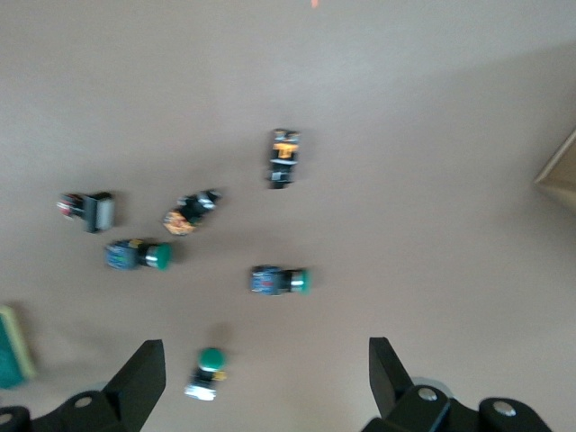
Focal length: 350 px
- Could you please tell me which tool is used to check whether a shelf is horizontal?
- A spirit level
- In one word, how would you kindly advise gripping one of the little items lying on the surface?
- Gently
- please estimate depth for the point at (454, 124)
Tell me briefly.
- Its depth is about 0.463 m.
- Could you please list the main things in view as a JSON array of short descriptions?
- ["small dark items with teal ends", "small dark items with orange markings", "small black and grey item", "teal object with a pale edge", "brownish object at the right edge", "black gripper fingers", "pale grey surface"]
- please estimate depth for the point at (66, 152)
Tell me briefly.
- The camera is 0.451 m from the point at (66, 152).
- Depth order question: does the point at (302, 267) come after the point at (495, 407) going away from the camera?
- Yes
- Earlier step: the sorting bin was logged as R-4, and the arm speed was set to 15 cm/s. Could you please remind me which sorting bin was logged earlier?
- Bin R-4
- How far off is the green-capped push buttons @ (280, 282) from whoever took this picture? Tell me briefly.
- It's 0.491 m away.
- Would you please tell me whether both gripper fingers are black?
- Yes, both gripper fingers are black.
